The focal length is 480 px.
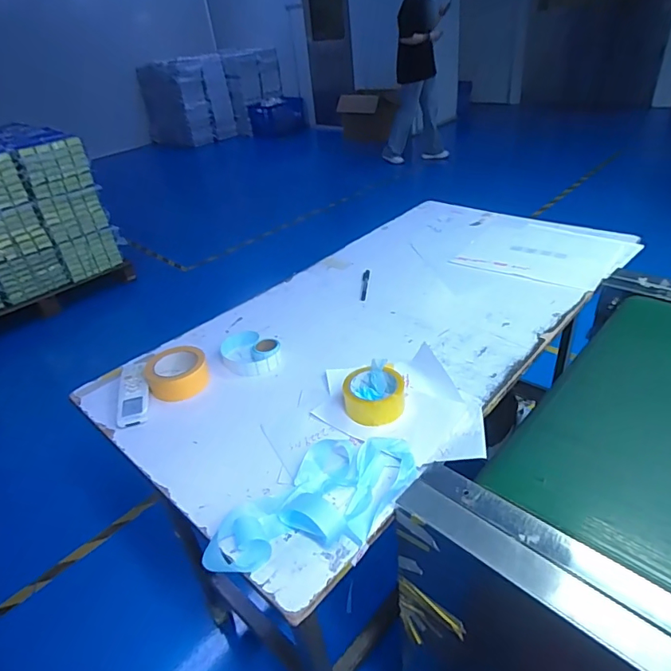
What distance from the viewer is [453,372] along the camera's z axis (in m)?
0.843

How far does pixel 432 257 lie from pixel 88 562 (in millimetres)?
1380

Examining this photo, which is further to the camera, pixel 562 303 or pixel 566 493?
pixel 562 303

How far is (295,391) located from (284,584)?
34.4 centimetres

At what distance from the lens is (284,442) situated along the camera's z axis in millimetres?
748

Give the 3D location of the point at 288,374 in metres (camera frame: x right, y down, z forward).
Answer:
(-0.087, 0.074, 0.887)

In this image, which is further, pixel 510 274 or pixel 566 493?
pixel 510 274

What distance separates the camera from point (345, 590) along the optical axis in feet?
4.235

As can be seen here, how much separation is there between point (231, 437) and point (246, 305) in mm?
426

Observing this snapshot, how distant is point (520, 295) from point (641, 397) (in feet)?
1.142

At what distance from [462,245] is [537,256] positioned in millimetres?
194

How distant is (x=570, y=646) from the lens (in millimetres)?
916

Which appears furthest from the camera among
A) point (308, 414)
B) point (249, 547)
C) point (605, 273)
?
point (605, 273)

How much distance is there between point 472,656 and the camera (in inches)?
39.45

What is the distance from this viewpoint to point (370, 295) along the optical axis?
1.114 m

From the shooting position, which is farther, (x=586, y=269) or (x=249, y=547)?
(x=586, y=269)

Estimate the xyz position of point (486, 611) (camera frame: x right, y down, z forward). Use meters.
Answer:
(0.320, 0.586, 1.012)

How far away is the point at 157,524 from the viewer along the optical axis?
5.058ft

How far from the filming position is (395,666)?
3.352 ft

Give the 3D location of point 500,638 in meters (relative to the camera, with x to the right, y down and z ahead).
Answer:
(0.342, 0.632, 0.993)

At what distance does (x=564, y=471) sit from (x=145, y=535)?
1.356m

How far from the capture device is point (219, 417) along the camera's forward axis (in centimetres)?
82.6

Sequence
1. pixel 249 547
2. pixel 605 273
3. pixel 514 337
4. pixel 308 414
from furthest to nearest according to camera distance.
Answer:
1. pixel 605 273
2. pixel 514 337
3. pixel 308 414
4. pixel 249 547
